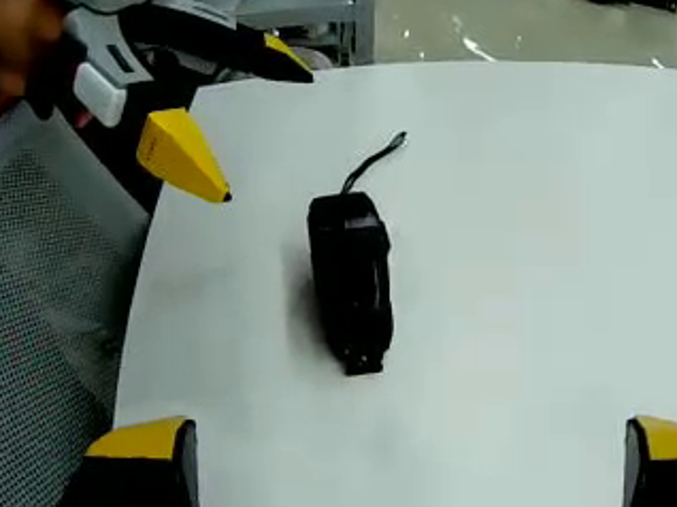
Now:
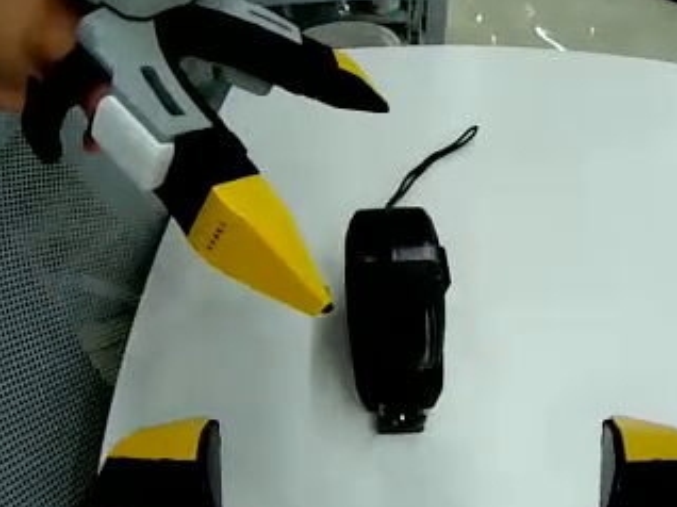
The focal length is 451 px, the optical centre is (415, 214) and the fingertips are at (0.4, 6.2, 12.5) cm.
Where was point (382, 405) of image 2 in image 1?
[347, 350]
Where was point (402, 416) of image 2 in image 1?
[364, 358]
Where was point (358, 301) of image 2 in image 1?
[321, 264]
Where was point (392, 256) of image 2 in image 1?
[345, 225]
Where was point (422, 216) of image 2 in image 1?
[365, 198]
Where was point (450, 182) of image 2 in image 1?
[387, 180]
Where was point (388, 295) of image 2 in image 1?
[343, 254]
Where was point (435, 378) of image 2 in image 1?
[386, 320]
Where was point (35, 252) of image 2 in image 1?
[36, 269]
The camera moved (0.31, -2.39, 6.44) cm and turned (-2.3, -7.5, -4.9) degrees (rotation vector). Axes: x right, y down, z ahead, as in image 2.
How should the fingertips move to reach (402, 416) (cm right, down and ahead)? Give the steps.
Same point in image 1: (364, 358)
Lens distortion: too large to triangulate
Estimated depth ~ 20.9 cm
Right of the camera ~ -0.6 cm
Down from the camera ~ 10.1 cm
From the fingertips = (right, down, depth) - fingertips = (-0.6, 10.1, 20.9) - (0.4, 6.2, 12.5) = (-1.0, 3.9, 8.4) cm
Between the fingers? no
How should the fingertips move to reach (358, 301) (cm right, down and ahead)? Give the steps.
Same point in image 1: (321, 264)
Lens distortion: small
Corrected for the turn = (321, 264) rotated by (2.3, 7.5, 4.9) degrees = (378, 239)
Parallax in y = 239 - 301 = -62 px
Pixels from centre = 239 - 214 = 25 px
Depth = (focal length * move down - pixels from centre * move ahead) / parallax = (451 * (-2.39) - 25 * 6.44) / (-62) = (-1077.89 - 161) / (-62) = -1238.89 / (-62) = 20.0 cm
Right of the camera = (x - centre x) * depth / focal length = (358 - 415) * 20.0 / 451 = -2.5 cm
Down from the camera = (y - centre y) * depth / focal length = (301 - 214) * 20.0 / 451 = 3.9 cm
From the fingertips = (right, down, depth) - fingertips = (-2.5, 3.9, 20.0) - (0.4, 6.2, 12.5) = (-2.9, -2.3, 7.5) cm
Between the fingers? no
